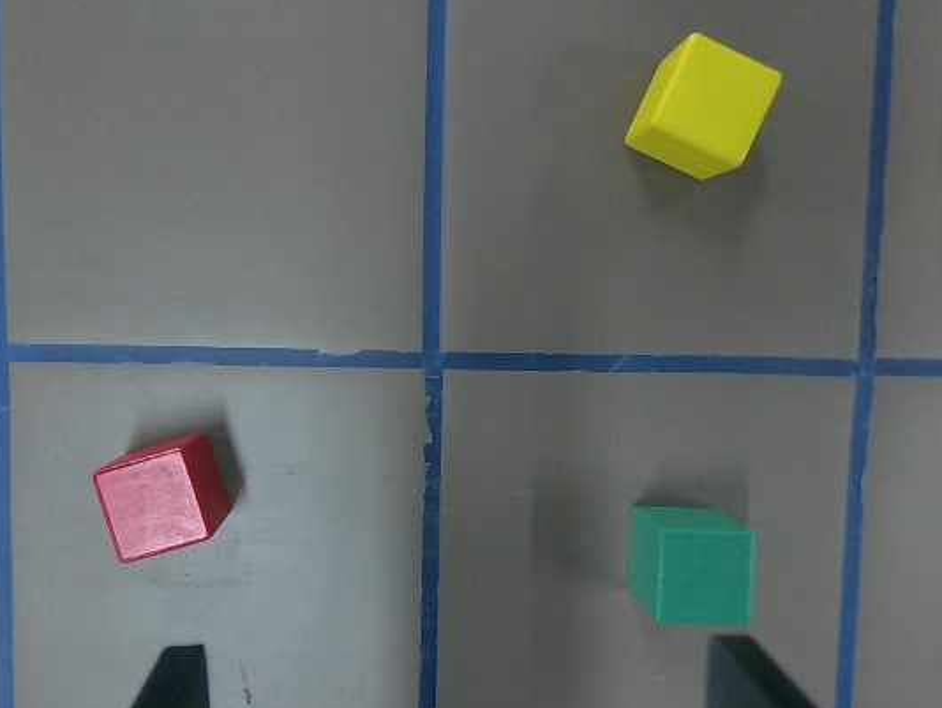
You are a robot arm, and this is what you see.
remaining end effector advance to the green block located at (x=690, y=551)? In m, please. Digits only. 0.250
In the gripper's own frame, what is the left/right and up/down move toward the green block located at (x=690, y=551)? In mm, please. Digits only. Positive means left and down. (-139, +66)
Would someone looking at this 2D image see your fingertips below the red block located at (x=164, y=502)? yes
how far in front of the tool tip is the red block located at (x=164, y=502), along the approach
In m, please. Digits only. 0.245
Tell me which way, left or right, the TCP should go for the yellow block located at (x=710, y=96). right
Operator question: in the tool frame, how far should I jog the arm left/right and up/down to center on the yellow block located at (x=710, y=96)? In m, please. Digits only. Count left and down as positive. (-0.143, -0.160)
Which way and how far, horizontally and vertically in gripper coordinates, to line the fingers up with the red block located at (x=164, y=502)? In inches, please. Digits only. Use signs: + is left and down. (+4.9, +1.5)
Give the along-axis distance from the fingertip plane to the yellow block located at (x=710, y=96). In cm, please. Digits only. 25.9
